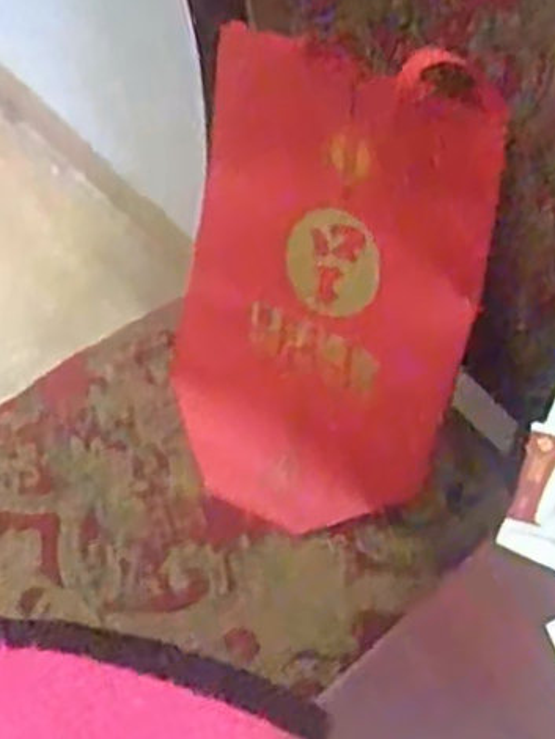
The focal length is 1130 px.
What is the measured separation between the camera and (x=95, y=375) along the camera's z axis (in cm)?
104.4

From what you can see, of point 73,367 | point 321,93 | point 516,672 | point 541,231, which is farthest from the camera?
point 73,367

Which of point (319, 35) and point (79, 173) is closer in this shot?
point (319, 35)

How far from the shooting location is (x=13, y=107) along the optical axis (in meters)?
2.045

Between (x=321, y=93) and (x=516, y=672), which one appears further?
(x=321, y=93)

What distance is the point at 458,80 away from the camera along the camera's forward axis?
0.794 m

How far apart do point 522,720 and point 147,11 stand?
5.193 feet

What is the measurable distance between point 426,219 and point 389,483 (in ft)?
0.734

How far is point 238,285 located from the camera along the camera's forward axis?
97.6cm

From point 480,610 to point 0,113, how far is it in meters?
1.654

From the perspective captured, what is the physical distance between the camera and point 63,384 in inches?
41.36

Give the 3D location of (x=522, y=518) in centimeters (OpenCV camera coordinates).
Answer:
(14.0, 8.5, 64.3)

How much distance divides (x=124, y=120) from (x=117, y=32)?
0.152 m

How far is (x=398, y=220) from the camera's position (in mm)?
879

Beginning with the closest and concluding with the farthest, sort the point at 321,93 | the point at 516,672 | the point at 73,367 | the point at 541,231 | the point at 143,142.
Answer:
the point at 516,672, the point at 541,231, the point at 321,93, the point at 73,367, the point at 143,142

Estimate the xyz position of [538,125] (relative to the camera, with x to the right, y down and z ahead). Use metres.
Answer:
(0.177, -0.166, 0.759)

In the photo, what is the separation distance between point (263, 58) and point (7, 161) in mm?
1209

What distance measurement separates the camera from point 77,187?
2.009 m

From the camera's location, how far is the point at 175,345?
102.6 cm

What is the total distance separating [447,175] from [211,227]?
246mm

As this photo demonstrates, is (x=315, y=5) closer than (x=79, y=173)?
Yes

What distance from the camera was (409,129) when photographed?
0.841 meters

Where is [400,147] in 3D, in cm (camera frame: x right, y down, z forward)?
(9.3, -16.9, 85.2)
